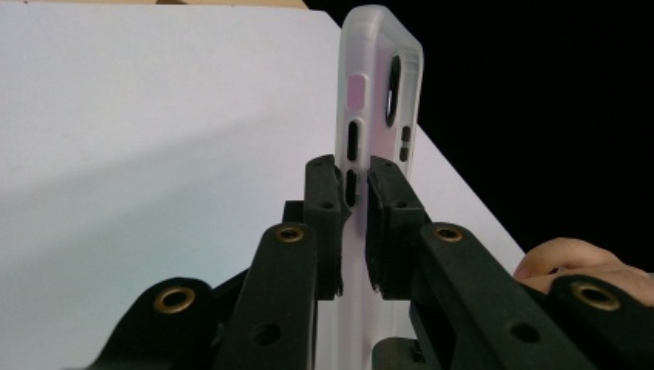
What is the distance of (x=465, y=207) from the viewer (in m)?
0.477

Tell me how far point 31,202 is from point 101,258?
5.2 cm

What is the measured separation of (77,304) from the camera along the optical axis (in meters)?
0.188

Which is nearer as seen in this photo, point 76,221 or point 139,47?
point 76,221

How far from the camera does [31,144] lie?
0.703 feet

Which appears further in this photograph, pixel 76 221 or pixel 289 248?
pixel 76 221

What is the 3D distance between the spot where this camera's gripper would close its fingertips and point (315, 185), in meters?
0.021

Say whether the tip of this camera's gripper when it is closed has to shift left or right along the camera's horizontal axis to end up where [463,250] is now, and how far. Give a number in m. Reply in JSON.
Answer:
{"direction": "right", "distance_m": 0.019}

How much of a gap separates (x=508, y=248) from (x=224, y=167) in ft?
1.370

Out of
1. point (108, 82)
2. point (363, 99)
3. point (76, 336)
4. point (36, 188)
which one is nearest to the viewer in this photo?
point (363, 99)

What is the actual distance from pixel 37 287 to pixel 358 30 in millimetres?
214

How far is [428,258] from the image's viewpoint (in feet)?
0.234

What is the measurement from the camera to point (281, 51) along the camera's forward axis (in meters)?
0.416

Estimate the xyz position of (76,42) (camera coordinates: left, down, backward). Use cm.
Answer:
(20.1, -11.5, -26.7)

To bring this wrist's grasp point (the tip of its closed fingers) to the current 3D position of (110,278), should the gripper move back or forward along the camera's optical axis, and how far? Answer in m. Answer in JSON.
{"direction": "forward", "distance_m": 0.091}

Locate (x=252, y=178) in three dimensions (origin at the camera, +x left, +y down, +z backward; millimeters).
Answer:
(66, -6, -298)

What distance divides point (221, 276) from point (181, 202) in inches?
2.49

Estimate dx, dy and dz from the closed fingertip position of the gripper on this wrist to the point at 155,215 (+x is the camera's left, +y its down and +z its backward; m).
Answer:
(0.131, 0.020, -0.124)

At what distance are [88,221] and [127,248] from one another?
0.029 metres

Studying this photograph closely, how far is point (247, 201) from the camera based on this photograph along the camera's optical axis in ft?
0.928

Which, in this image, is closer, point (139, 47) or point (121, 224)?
point (121, 224)

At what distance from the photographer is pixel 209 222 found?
10.03 inches

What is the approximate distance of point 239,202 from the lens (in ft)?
0.914

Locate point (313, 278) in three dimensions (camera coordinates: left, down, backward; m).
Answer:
(0.002, 0.017, -0.063)

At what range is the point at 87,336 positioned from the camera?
18.3 centimetres

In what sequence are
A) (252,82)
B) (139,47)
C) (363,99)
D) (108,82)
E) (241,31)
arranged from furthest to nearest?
(241,31)
(252,82)
(139,47)
(108,82)
(363,99)

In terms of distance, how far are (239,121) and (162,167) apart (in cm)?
9.3
